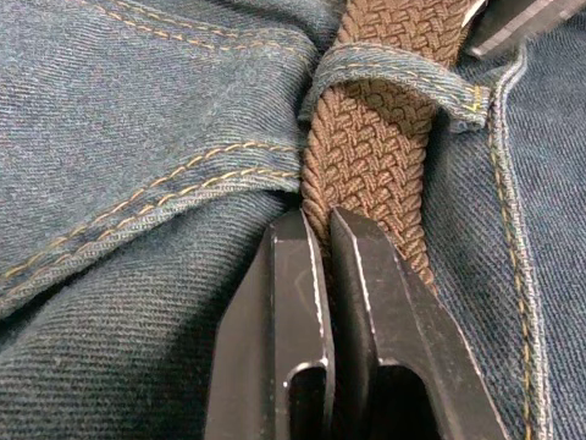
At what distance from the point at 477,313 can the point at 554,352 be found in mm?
14

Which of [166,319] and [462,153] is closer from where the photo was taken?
[166,319]

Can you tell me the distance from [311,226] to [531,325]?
0.04 meters

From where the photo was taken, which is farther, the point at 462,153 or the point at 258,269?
the point at 462,153

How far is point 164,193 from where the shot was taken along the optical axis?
8.9cm

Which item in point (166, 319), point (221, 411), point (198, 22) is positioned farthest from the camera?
point (198, 22)

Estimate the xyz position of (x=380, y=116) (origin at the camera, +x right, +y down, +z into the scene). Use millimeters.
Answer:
(18, -22, 100)

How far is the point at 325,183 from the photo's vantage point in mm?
92

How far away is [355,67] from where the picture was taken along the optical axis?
97mm

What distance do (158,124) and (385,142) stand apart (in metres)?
0.05

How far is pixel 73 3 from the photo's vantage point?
0.12 m

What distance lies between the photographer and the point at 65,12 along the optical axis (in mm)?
114

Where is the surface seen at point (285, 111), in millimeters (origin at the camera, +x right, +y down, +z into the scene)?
(-2, -25, 109)

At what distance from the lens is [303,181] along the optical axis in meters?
0.09

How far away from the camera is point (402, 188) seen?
0.321 feet

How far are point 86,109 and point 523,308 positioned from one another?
0.325 ft

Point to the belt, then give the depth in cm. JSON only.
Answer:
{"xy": [371, 137], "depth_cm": 9.8}

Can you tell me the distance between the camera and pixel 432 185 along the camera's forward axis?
0.362ft
